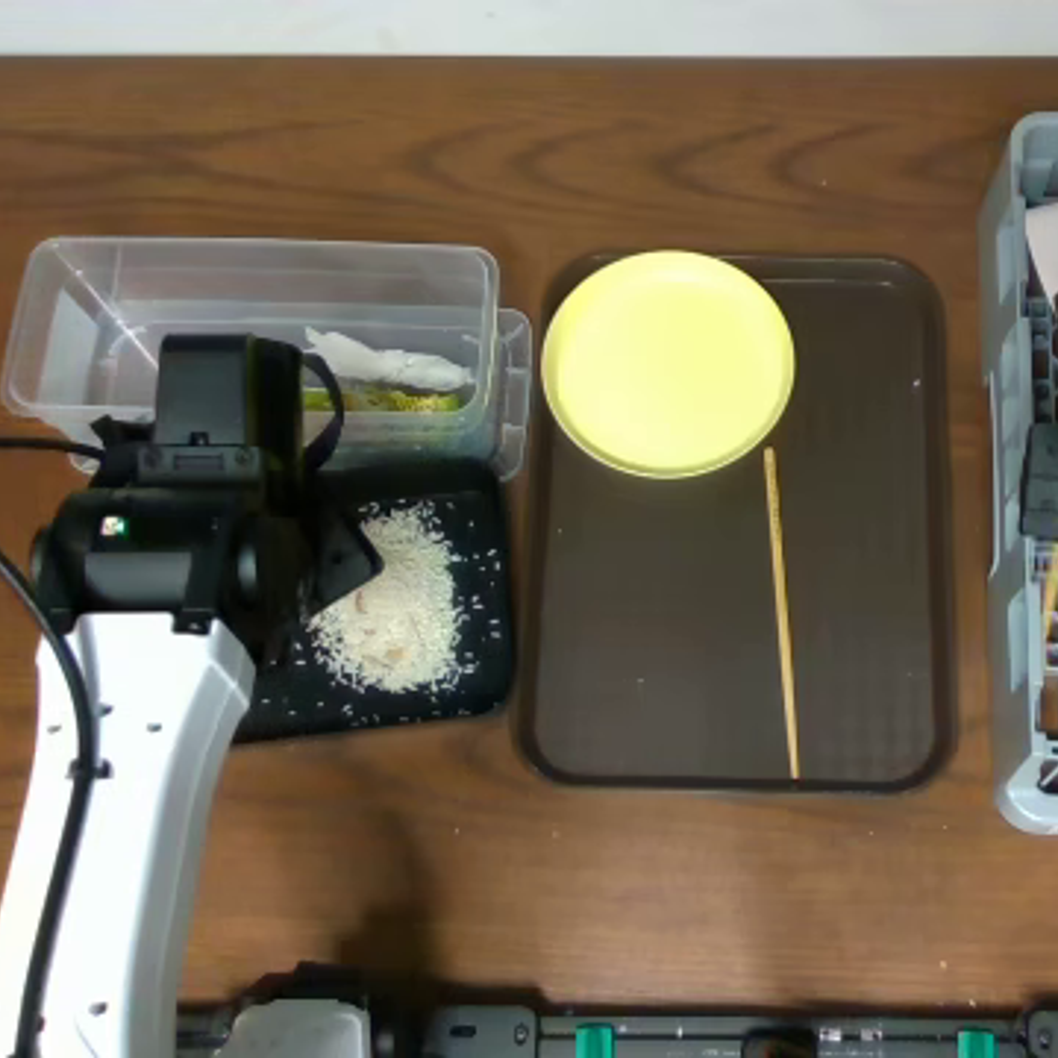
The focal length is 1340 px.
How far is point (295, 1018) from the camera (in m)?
0.657
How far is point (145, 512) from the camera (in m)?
0.504
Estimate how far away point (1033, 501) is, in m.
0.741
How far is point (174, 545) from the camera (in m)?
0.496
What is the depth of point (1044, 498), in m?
0.740
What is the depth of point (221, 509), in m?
0.504
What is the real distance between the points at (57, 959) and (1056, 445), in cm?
54.3
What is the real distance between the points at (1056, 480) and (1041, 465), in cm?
1.1
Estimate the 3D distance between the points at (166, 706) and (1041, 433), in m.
0.480
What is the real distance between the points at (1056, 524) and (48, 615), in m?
0.504
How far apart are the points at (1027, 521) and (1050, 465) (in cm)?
3.3
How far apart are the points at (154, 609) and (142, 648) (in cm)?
1.5
